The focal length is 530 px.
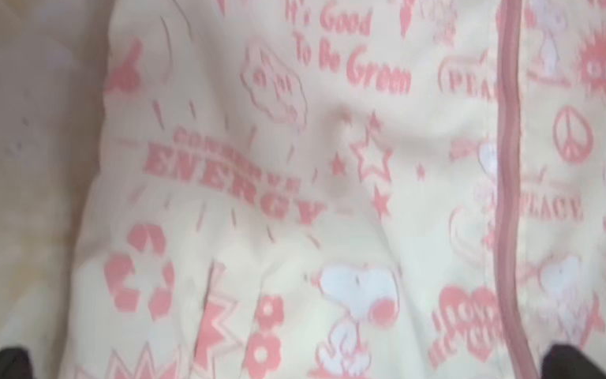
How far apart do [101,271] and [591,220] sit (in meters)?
0.256

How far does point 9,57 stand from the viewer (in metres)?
0.183

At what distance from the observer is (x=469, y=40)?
0.887 ft

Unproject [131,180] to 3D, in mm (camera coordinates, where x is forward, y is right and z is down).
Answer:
(191, -62, -4)

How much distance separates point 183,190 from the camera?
7.75 inches

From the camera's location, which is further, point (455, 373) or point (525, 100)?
point (525, 100)

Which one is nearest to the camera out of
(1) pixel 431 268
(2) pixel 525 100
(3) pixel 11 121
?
(3) pixel 11 121

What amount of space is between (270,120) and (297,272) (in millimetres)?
55

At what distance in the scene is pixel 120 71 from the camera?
19.4cm

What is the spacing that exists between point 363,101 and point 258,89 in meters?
0.058

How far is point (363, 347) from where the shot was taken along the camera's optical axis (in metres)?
0.225

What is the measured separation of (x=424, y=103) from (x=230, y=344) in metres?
0.135

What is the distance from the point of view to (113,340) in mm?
194

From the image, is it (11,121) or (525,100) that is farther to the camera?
(525,100)

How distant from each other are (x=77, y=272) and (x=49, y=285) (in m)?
0.013

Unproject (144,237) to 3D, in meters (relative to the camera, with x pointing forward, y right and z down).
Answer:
(0.195, -0.057, 0.014)

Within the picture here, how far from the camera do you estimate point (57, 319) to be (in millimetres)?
195

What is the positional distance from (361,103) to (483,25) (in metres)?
0.089

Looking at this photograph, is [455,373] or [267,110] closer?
[267,110]

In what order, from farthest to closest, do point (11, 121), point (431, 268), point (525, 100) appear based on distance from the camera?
1. point (525, 100)
2. point (431, 268)
3. point (11, 121)

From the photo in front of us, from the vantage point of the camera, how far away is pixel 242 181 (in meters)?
0.205

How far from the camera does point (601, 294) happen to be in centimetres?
30.7

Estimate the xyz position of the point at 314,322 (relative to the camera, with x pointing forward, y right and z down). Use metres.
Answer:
(0.215, 0.004, 0.044)
